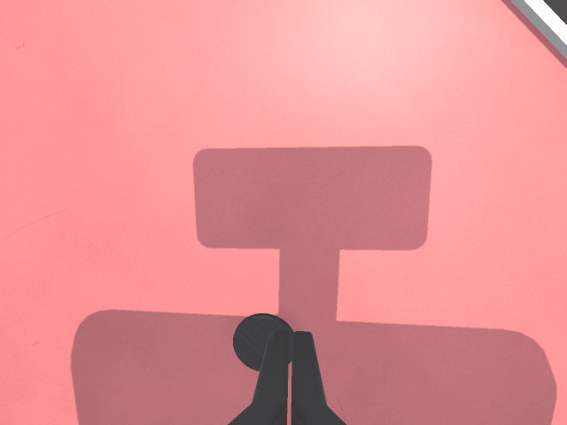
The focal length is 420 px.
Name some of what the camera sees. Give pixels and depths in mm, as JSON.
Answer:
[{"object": "coin", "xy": [256, 338], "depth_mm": 130}]

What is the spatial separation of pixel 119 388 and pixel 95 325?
2.5 centimetres

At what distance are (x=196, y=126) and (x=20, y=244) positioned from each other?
72 millimetres

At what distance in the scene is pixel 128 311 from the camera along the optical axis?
13.6cm

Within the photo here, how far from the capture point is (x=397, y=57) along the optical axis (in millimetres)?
106

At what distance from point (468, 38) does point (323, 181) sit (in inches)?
1.98

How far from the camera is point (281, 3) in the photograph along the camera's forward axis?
10.6 cm

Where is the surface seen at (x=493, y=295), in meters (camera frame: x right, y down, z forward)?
(0.060, 0.024, 0.119)

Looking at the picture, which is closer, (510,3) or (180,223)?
(510,3)

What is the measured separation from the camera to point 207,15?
0.11 meters

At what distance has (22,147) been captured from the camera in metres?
0.12

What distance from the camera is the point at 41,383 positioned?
0.485 feet

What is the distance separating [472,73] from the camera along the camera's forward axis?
0.10 m

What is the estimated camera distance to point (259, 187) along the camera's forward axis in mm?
119

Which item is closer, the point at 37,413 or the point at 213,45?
the point at 213,45

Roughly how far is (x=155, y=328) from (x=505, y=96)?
12.2 cm

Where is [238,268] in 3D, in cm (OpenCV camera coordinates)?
(-1.4, 1.7, 12.7)

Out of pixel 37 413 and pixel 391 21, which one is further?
pixel 37 413
